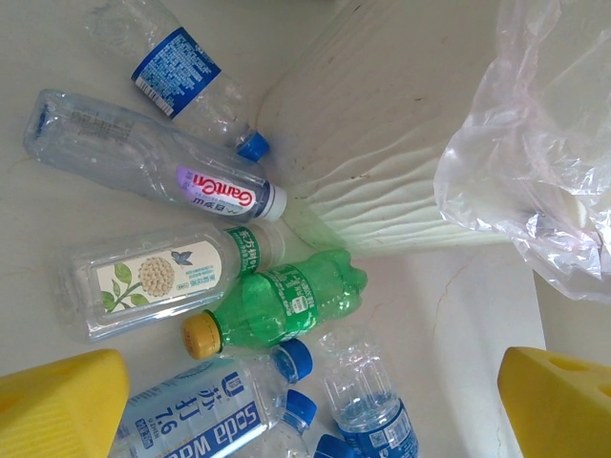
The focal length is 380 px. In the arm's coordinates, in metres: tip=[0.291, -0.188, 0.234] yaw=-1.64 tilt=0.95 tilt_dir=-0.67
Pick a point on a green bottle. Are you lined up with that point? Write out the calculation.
Green bottle: pixel (277, 304)
Spot straight below the gripper: (119, 351)
Offset right in the image ≈ 0.091 m
Offset up in the image ≈ 0.032 m
Image right, in the arm's axes = (cos(yaw), sin(yaw)) = (cos(-1.64), sin(-1.64)) = (-0.069, -0.998)
Image up, in the arm's axes = (-sin(yaw), cos(yaw)) = (0.998, -0.069)
Move = offset right × image right + offset up × image up = 0.091 × (-0.069, -0.998) + 0.032 × (0.998, -0.069) = (0.026, -0.093) m
Target = tip + move = (0.291, -0.188) + (0.026, -0.093) = (0.317, -0.281) m
Distance to move = √(0.026² + (-0.093)²) = 0.097 m
Lined up (within 0.02 m)? 0.097 ≥ 0.02, so no
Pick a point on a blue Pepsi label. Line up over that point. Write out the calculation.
Blue Pepsi label: pixel (177, 71)
Spot straight below the gripper: (119, 351)
Offset right in the image ≈ 0.003 m
Offset up in the image ≈ 0.195 m
Image right, in the arm's axes = (cos(yaw), sin(yaw)) = (cos(-1.64), sin(-1.64)) = (-0.069, -0.998)
Image up, in the arm's axes = (-sin(yaw), cos(yaw)) = (0.998, -0.069)
Move = offset right × image right + offset up × image up = 0.003 × (-0.069, -0.998) + 0.195 × (0.998, -0.069) = (0.194, -0.016) m
Target = tip + move = (0.291, -0.188) + (0.194, -0.016) = (0.485, -0.204) m
Distance to move = √(0.194² + (-0.016)²) = 0.195 m
Lined up already (within 0.02 m)? 0.195 ≥ 0.02, so no
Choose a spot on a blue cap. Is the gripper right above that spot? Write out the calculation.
Blue cap: pixel (255, 147)
Spot straight below the gripper: (119, 351)
Offset right in the image ≈ 0.079 m
Offset up in the image ≈ 0.165 m
Image right, in the arm's axes = (cos(yaw), sin(yaw)) = (cos(-1.64), sin(-1.64)) = (-0.069, -0.998)
Image up, in the arm's axes = (-sin(yaw), cos(yaw)) = (0.998, -0.069)
Move = offset right × image right + offset up × image up = 0.079 × (-0.069, -0.998) + 0.165 × (0.998, -0.069) = (0.159, -0.090) m
Target = tip + move = (0.291, -0.188) + (0.159, -0.090) = (0.450, -0.278) m
Distance to move = √(0.159² + (-0.090)²) = 0.183 m
Lined up (within 0.02 m)? 0.183 ≥ 0.02, so no
